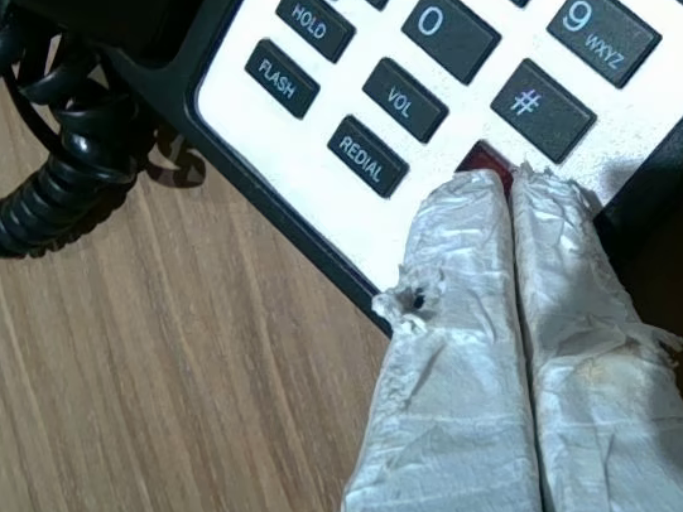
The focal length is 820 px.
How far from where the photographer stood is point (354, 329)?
0.179 m

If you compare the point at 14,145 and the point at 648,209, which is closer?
the point at 648,209

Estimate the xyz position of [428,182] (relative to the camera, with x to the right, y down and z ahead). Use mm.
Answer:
(16, -13, 142)

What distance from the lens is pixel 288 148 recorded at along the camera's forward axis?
156mm

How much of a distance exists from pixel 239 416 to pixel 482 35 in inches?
4.35

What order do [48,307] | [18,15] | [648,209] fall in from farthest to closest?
1. [48,307]
2. [18,15]
3. [648,209]

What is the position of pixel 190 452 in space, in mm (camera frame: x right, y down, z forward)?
(-37, 49, 209)

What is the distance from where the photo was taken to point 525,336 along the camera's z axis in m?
0.096

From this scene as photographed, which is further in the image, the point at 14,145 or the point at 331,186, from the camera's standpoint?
the point at 14,145

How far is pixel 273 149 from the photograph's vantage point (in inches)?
6.21

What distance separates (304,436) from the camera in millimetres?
189

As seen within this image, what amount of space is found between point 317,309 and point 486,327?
9.2 centimetres

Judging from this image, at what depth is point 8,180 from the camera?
234 mm

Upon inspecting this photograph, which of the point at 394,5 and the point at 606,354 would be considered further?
the point at 394,5

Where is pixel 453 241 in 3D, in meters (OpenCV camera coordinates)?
(0.015, -0.002, 0.108)

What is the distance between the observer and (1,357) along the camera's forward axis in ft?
0.790

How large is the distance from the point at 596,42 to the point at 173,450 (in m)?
0.146

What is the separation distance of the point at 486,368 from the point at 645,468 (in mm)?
20

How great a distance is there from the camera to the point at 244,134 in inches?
6.32

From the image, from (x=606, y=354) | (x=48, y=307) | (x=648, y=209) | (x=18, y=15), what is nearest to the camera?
(x=606, y=354)

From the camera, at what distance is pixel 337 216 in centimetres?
15.3

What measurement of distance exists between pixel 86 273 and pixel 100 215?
18mm
